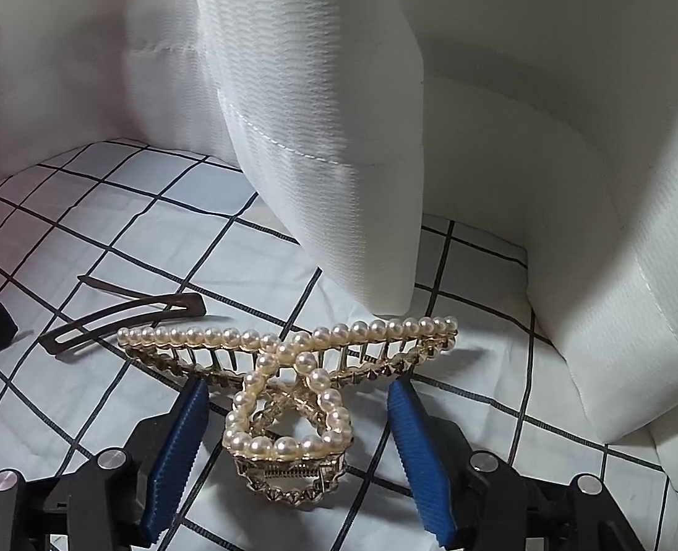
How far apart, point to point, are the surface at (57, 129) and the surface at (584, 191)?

Around 0.316 meters.

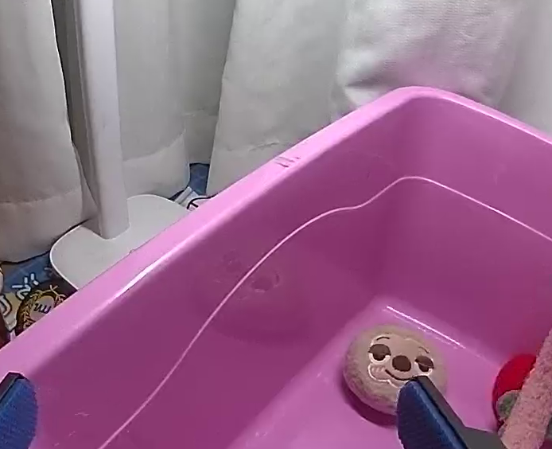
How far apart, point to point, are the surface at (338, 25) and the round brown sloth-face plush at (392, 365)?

Around 0.285 meters.

